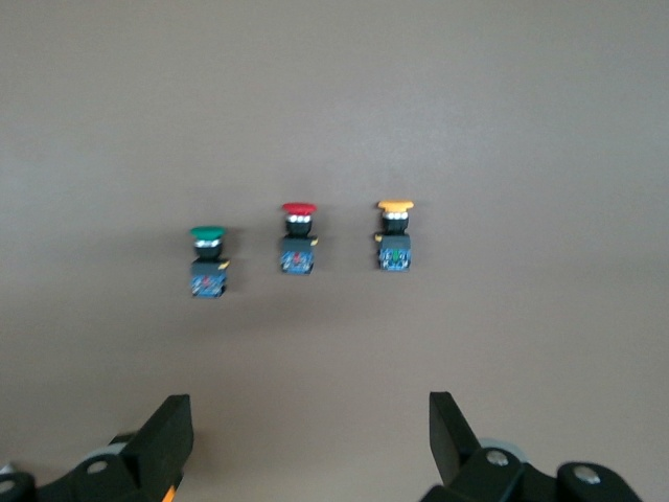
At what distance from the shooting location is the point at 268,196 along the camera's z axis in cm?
47.2

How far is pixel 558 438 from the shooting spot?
0.528 m

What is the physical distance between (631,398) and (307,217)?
0.479 metres

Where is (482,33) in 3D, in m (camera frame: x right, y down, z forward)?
(0.161, -0.242, 0.444)

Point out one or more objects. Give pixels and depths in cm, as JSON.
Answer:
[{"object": "buttons", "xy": [299, 209], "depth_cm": 44.9}]

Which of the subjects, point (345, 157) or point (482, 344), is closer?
point (345, 157)

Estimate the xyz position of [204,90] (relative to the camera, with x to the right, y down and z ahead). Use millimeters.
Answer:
(-149, -182, 451)

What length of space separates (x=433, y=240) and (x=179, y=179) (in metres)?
0.306

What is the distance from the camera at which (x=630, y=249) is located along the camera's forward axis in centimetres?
48.7

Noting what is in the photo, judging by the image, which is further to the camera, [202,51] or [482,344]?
[482,344]

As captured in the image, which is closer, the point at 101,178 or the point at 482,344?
the point at 101,178

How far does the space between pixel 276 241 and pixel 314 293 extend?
0.078 m

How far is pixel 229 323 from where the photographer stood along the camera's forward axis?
0.497m

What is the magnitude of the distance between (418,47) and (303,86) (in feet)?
0.441

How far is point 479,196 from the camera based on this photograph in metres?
0.475

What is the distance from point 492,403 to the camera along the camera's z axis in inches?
20.40

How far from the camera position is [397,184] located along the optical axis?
47.2cm

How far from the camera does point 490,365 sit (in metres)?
0.510
